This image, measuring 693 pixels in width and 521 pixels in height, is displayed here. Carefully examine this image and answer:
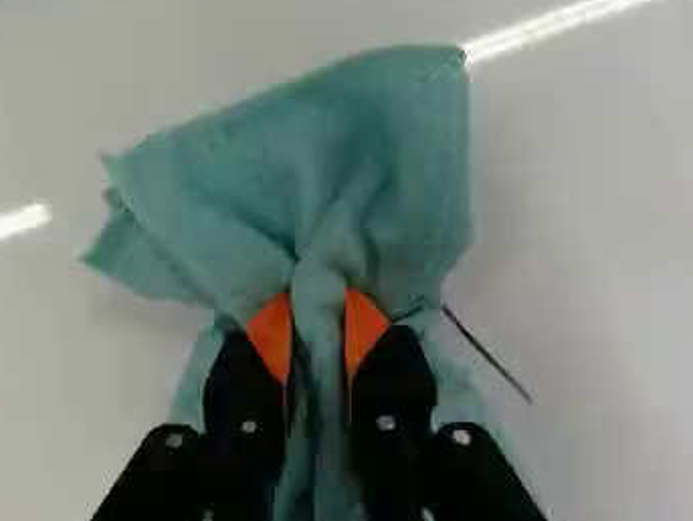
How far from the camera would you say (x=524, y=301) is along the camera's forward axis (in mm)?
220

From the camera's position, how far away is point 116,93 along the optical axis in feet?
0.750

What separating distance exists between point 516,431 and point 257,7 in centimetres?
23.2

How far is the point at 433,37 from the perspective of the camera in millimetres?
230

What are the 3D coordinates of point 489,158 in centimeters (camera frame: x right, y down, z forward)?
(6.5, -4.8, 22.5)

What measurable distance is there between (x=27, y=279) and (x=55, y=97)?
0.092 metres

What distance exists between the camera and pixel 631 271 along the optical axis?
22.1 cm

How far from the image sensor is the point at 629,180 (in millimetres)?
224

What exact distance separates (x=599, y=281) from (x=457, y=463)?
13.7 centimetres

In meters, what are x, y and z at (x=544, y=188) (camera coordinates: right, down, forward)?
(0.089, -0.033, 0.224)

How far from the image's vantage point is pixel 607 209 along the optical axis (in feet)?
0.732

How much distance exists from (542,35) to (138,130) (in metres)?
0.201

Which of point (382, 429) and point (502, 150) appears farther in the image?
point (502, 150)

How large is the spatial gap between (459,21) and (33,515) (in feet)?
0.995

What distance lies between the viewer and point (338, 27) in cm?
23.1

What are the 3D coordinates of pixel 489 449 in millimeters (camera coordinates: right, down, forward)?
(35, 47, 125)

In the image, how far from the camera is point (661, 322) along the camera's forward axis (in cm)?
21.9

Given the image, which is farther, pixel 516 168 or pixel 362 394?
pixel 516 168

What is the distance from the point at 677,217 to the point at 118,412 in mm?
266

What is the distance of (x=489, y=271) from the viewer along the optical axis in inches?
8.69

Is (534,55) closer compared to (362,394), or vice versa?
(362,394)
